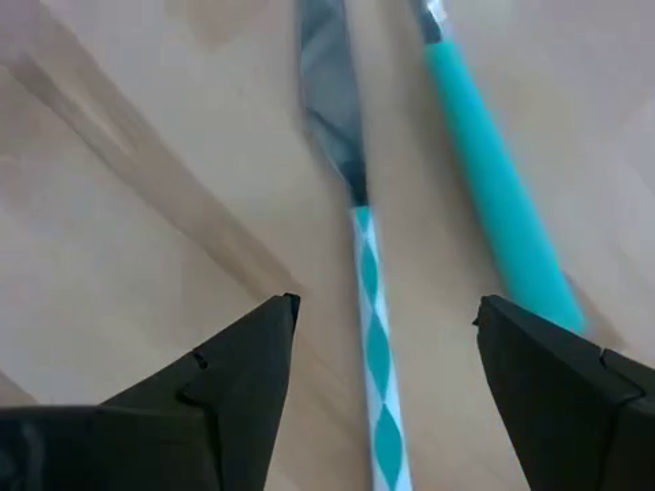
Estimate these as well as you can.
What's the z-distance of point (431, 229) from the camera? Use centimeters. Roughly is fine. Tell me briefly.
The estimated depth of point (431, 229) from the camera is 16 centimeters.

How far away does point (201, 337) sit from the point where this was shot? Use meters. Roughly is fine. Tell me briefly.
The depth of point (201, 337) is 0.17 meters.

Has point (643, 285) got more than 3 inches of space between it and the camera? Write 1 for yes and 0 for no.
1

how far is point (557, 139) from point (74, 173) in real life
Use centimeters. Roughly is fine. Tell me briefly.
From point (74, 173) to point (557, 139) it is 17 centimeters.

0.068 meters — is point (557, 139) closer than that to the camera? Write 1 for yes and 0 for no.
0

